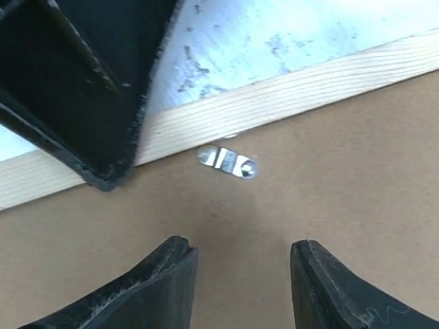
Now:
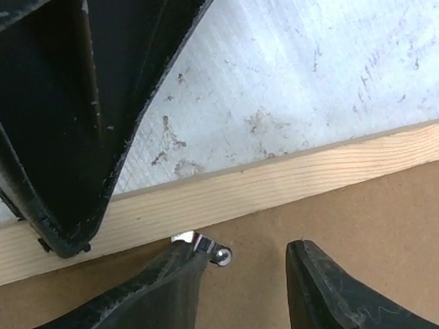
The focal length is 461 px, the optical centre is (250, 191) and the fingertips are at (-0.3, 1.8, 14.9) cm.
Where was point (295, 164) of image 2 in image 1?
[309, 73]
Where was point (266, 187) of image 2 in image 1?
[281, 97]
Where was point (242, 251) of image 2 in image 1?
[267, 163]
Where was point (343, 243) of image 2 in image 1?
[375, 152]
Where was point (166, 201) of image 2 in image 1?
[184, 115]
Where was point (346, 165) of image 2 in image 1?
[365, 70]
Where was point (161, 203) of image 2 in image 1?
[179, 118]
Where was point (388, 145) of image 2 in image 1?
[413, 45]
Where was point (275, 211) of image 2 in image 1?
[297, 122]
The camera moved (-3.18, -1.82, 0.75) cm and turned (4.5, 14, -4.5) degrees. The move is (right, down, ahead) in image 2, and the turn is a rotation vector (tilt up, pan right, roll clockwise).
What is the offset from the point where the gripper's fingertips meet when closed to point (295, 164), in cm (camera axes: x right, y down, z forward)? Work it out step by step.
Same point in image 1: (309, 73)
Lens distortion: small
Corrected for the turn = (309, 73) rotated by (-4.5, -14, 4.5) degrees = (203, 112)
Disparity in x = 203 - 295 = -92 px
Pixels from centre = 203 - 250 = -47 px
Depth = (focal length * move right - pixels from centre * move ahead) / disparity = (461 * (-3.18) - (-47) * 0.75) / (-92) = (-1465.98 - (-35.25)) / (-92) = -1430.73 / (-92) = 15.6 cm
Right of the camera = (x - centre x) * depth / focal length = (295 - 250) * 15.6 / 461 = 1.5 cm
Down from the camera = (y - centre y) * depth / focal length = (164 - 191) * 15.6 / 461 = -0.9 cm
Offset = (right, down, depth) - fingertips = (1.5, -0.9, 15.6) - (-0.3, 1.8, 14.9) = (1.8, -2.7, 0.7) cm
Would the fingertips close on that exact spot? no
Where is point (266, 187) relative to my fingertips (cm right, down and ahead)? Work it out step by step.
Same point in image 1: (281, 97)
Lens distortion: small
Corrected for the turn = (281, 97) rotated by (-4.5, -14, 4.5) degrees = (174, 132)
Disparity in x = 174 - 266 = -92 px
Pixels from centre = 174 - 250 = -76 px
Depth = (focal length * move right - pixels from centre * move ahead) / disparity = (461 * (-3.18) - (-76) * 0.75) / (-92) = (-1465.98 - (-57)) / (-92) = -1408.98 / (-92) = 15.3 cm
Right of the camera = (x - centre x) * depth / focal length = (266 - 250) * 15.3 / 461 = 0.5 cm
Down from the camera = (y - centre y) * depth / focal length = (187 - 191) * 15.3 / 461 = -0.1 cm
Offset = (right, down, depth) - fingertips = (0.5, -0.1, 15.3) - (-0.3, 1.8, 14.9) = (0.8, -1.9, 0.4) cm
Would the fingertips close on that exact spot? no
